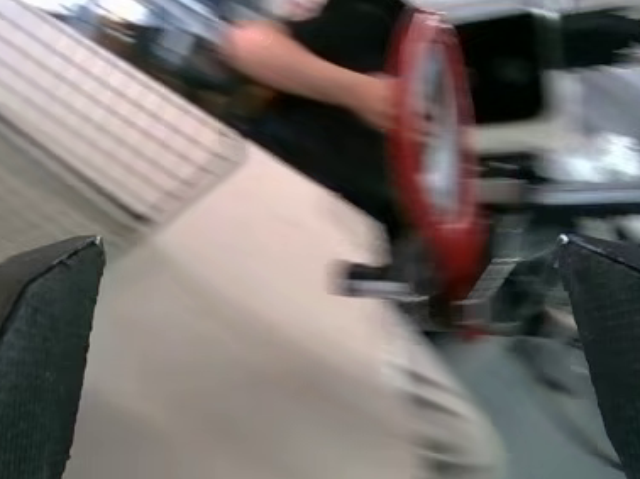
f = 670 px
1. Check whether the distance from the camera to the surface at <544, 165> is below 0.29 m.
yes
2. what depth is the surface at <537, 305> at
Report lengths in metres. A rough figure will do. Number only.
0.22
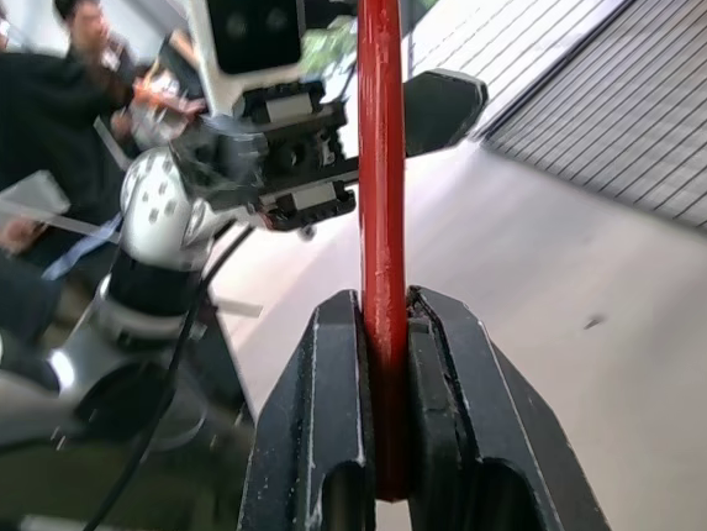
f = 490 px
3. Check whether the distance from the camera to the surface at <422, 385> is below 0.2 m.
yes
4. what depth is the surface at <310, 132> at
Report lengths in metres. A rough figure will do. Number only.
0.20
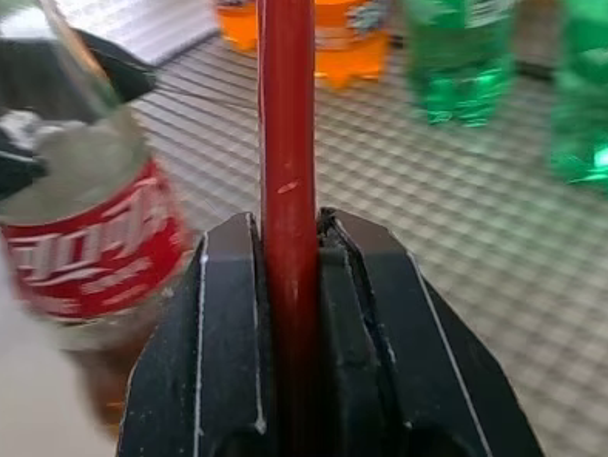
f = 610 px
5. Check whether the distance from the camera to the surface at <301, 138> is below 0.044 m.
no
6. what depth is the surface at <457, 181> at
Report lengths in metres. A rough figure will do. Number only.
0.33
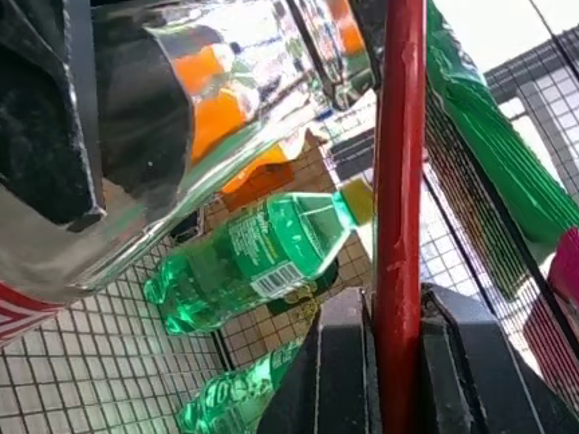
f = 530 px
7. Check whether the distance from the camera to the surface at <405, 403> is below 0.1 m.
yes
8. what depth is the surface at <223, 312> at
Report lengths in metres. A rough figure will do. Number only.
0.36
